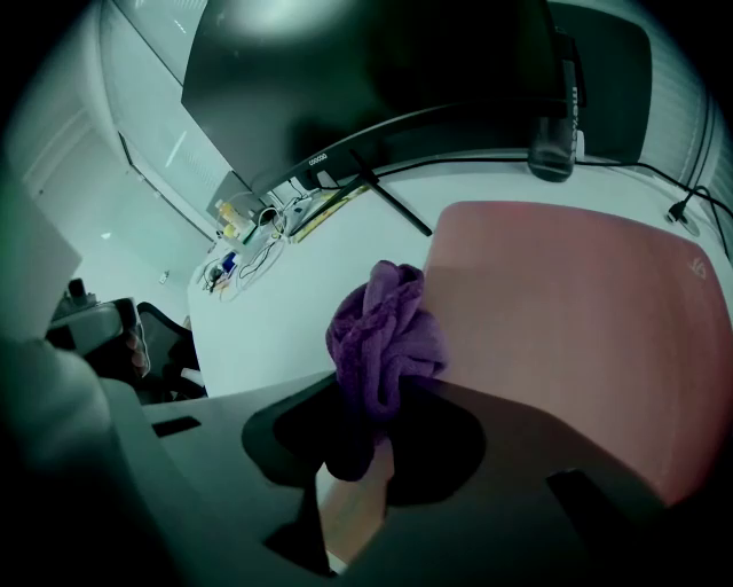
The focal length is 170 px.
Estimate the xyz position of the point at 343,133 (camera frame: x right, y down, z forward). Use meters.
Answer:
(-0.032, -0.205, 0.178)

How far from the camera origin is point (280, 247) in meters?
0.38

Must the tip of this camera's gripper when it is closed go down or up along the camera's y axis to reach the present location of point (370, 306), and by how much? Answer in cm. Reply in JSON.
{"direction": "up", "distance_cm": 4.4}

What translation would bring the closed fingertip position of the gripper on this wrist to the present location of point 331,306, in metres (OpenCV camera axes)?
(-0.038, -0.034, 0.104)

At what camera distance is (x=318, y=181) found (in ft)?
1.44

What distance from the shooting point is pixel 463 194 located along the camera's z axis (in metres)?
0.21

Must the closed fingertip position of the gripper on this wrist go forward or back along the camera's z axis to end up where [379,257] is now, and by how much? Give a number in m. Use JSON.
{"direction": "forward", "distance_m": 0.110}

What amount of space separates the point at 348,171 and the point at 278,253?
26.8 cm

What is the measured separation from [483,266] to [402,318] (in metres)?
0.11

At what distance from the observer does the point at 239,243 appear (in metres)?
0.42

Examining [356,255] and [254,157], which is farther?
[254,157]

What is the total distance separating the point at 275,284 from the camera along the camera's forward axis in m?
0.30

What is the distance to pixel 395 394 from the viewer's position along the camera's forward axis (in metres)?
0.09

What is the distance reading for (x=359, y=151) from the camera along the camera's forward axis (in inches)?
12.92

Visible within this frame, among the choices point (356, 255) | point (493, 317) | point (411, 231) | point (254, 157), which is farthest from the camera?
point (254, 157)

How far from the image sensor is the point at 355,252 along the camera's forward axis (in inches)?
9.58

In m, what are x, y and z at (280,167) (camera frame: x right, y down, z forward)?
(-0.173, -0.244, 0.278)

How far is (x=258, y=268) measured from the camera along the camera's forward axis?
15.10 inches

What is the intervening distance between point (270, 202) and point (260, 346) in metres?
0.68

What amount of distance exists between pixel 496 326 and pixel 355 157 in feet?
1.13

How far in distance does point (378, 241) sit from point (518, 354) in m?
0.20

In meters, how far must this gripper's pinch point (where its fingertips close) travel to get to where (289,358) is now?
0.13

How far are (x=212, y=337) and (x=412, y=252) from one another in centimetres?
49.3

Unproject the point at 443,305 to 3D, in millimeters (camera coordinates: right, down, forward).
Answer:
(67, 12, 146)

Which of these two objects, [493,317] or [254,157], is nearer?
[493,317]

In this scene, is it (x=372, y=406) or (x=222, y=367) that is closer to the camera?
(x=372, y=406)

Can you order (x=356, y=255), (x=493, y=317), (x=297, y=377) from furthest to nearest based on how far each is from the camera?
(x=356, y=255) → (x=297, y=377) → (x=493, y=317)
